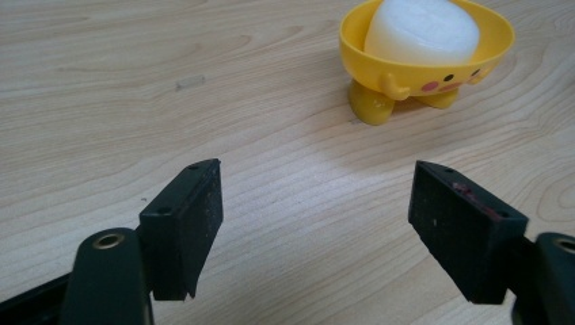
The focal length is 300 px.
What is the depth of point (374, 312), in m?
0.144
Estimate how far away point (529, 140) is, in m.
0.221
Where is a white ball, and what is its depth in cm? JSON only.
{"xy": [423, 30], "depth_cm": 16.8}
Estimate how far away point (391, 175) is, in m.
0.189
